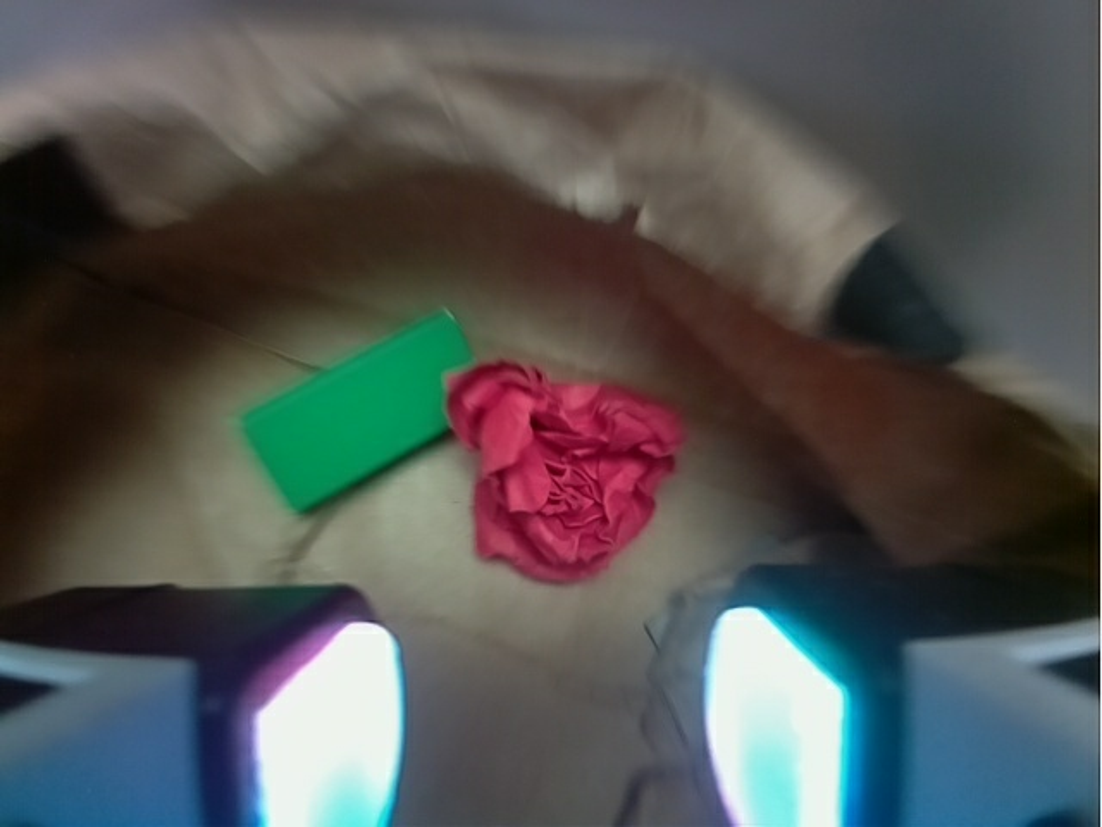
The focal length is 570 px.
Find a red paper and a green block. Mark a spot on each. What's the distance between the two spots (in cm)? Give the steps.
Red paper: pixel (575, 455), depth ≈ 15.3 cm
Green block: pixel (372, 409), depth ≈ 15.4 cm
Difference in the image plane ≈ 5.6 cm
Depth difference = 15.4 - 15.3 = 0.1 cm
Distance = √(difference in the image plane² + depth difference²) = √(5.6² + 0.1²) = 5.6 cm
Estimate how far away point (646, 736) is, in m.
0.148
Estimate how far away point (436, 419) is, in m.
0.156
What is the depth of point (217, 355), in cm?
16.2
